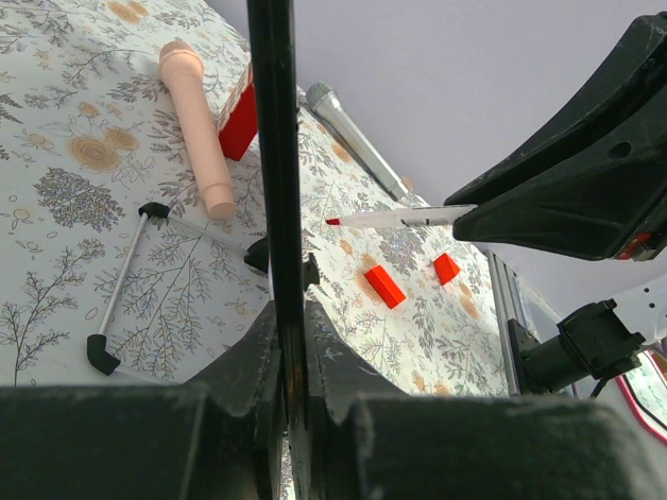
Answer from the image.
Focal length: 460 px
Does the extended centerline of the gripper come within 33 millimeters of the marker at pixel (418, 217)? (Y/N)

N

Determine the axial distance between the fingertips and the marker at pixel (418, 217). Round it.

0.08 meters

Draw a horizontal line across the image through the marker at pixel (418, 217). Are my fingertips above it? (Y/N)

N

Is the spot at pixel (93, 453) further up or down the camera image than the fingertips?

down

